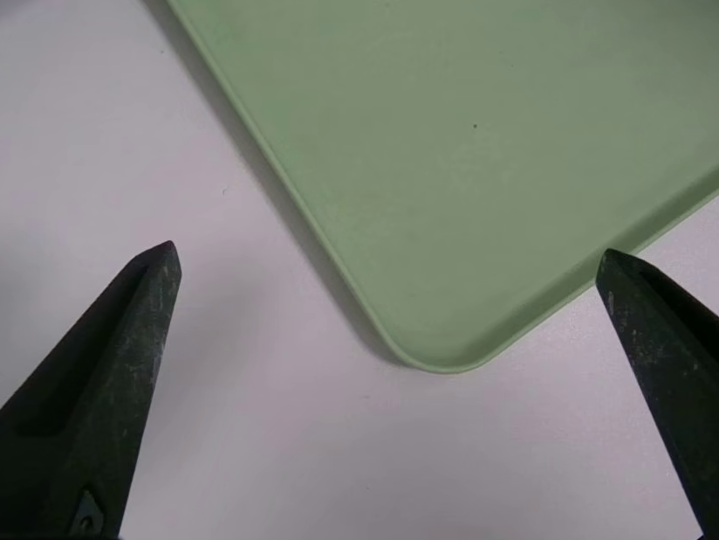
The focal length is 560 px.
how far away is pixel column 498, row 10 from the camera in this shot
25.8 cm
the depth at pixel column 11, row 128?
21.8 cm
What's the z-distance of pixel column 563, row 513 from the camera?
25.9 cm
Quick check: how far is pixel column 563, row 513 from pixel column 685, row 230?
14.8 cm
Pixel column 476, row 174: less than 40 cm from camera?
yes
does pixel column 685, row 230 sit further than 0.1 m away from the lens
yes
